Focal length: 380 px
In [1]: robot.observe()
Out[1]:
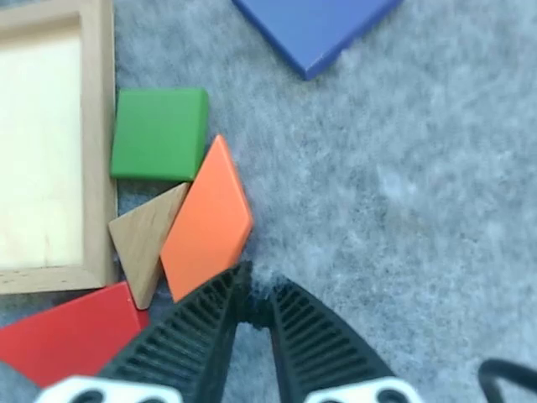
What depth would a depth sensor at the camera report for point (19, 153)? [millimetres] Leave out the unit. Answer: 159
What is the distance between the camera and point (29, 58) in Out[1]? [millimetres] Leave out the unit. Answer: 165
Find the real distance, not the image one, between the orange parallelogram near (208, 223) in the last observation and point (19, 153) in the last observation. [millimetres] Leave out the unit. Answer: 92
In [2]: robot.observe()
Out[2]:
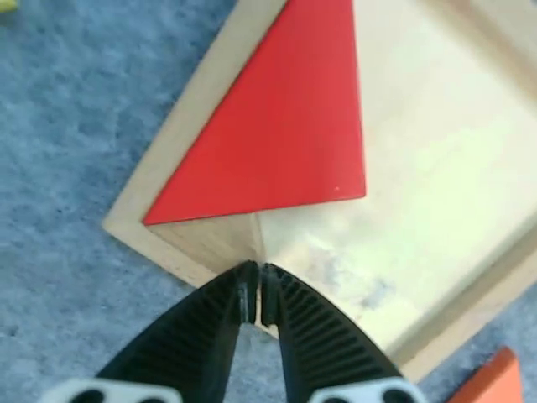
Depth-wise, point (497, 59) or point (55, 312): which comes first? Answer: point (497, 59)
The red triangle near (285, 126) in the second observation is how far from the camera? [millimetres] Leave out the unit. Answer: 100
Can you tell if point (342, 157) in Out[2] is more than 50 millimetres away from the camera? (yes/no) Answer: Yes
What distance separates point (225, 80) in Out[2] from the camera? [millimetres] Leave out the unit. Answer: 96
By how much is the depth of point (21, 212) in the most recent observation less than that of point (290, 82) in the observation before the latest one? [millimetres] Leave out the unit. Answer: 25
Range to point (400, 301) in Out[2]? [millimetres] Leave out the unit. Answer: 128
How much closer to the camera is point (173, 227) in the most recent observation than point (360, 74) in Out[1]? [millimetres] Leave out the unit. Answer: 26
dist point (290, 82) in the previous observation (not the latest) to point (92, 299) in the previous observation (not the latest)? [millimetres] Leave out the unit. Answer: 109
